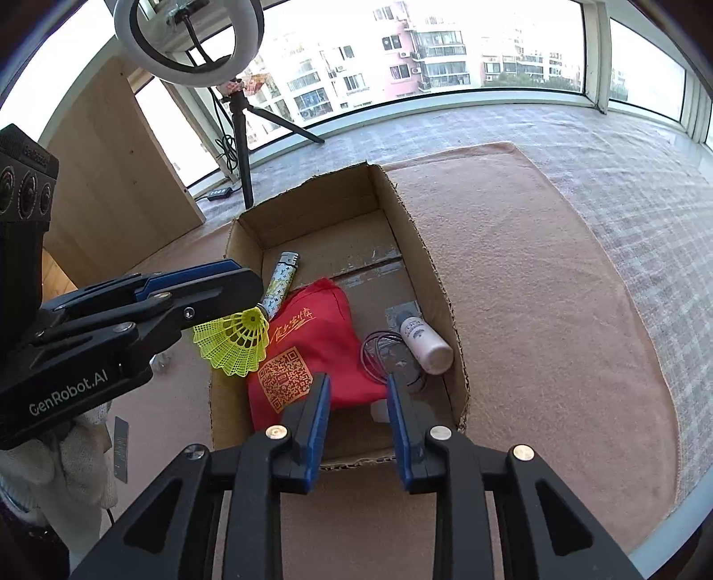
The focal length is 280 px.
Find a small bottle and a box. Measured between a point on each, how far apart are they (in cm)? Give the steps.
Small bottle: pixel (432, 351), depth ≈ 16.7 cm
Box: pixel (352, 232), depth ≈ 29.3 cm
Difference across the image ≈ 12.2 cm
Depth difference = 29.3 − 16.7 = 12.6 cm
Distance = √(difference across the image² + depth difference²) = √(12.2² + 12.6²) = 17.5 cm
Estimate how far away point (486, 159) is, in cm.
30.8
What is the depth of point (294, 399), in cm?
16.3
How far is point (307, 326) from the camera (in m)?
0.188
